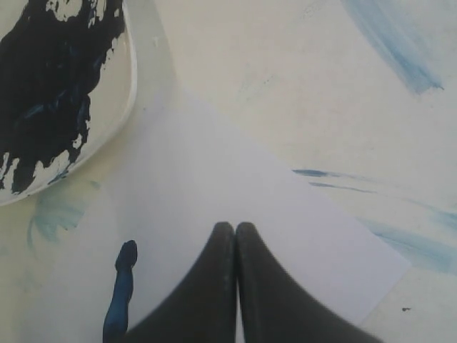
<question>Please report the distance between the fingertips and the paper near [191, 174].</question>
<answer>12.9cm, roughly.</answer>
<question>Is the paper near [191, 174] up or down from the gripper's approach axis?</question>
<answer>It's down in the gripper's frame.</answer>
